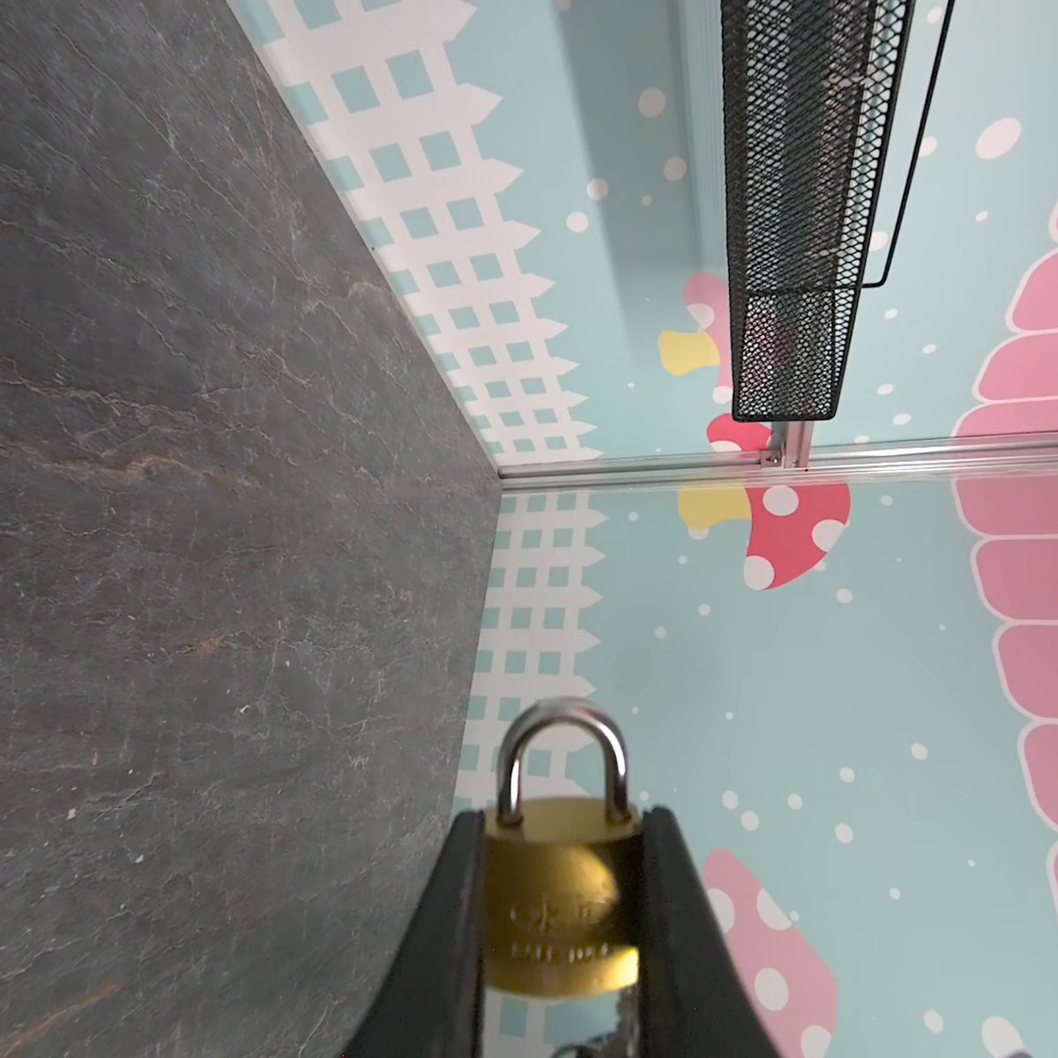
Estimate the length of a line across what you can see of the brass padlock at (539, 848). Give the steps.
Physical size: about 2.2 cm
Opposite edges: (486, 848), (640, 848)
Apparent size = 640 - 486 = 154 px
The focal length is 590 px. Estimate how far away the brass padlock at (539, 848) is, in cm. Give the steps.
Distance = focal length * physical size / apparent size = 590 * 2.2 / 154 = 8.4 cm
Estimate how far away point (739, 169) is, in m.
0.396
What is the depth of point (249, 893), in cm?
40.3
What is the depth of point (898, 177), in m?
0.492
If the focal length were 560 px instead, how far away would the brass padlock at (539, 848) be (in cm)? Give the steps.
Distance = focal length * physical size / apparent size = 560 * 2.2 / 154 = 8.0 cm
